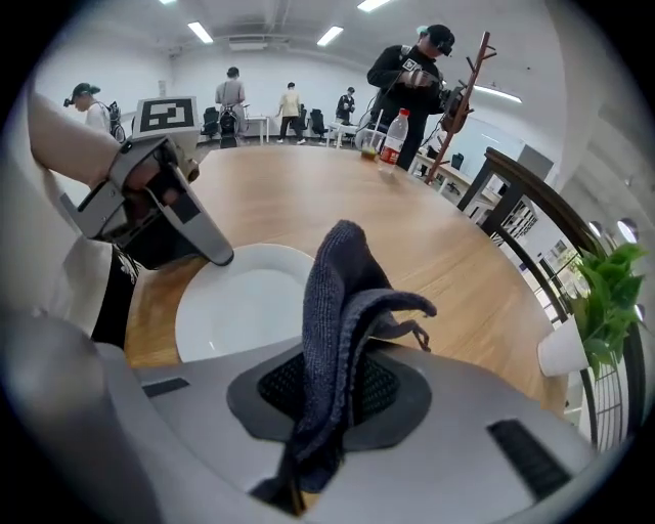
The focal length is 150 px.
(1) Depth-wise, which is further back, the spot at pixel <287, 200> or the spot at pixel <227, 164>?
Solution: spot at pixel <227, 164>
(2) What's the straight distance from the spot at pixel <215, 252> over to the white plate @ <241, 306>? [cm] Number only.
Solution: 5.9
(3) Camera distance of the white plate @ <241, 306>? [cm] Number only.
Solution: 13.1
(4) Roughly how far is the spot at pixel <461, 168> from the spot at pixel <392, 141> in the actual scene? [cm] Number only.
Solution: 545.3
